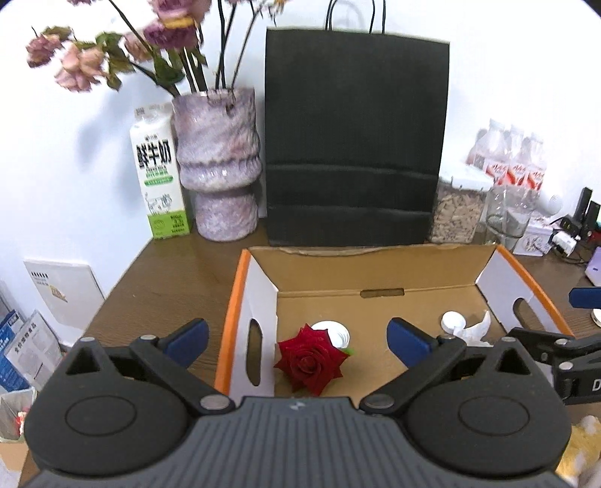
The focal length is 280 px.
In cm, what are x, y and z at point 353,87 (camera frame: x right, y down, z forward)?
(7.4, -22.0, 32.5)

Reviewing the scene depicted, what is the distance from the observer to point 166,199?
438 mm

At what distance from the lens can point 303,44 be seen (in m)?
0.298

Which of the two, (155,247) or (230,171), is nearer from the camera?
(230,171)

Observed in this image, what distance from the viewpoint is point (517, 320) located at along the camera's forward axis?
256 mm

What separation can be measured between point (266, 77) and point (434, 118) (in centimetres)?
23.6

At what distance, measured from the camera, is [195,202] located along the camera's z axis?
458mm

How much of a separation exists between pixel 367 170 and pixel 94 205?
0.629 m

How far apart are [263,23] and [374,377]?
52.9 cm

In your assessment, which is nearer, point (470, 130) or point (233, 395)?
point (233, 395)

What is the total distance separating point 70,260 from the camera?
662 millimetres

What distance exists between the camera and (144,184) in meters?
0.414

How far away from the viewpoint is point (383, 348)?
0.904 ft

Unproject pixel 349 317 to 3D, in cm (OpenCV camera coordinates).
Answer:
(5.9, 7.6, 31.4)

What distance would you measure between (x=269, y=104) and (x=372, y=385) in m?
0.359

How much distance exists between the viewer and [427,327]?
295 millimetres

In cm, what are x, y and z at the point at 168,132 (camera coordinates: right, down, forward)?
(-20.3, -18.8, 38.1)

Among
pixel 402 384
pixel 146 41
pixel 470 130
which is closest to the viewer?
pixel 402 384

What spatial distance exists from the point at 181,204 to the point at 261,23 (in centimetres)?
34.6

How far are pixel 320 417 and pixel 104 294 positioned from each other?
0.921m

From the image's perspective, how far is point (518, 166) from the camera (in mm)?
406

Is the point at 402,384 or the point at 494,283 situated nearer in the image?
the point at 402,384

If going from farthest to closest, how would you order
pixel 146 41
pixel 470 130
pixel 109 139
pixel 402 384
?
pixel 109 139, pixel 470 130, pixel 146 41, pixel 402 384
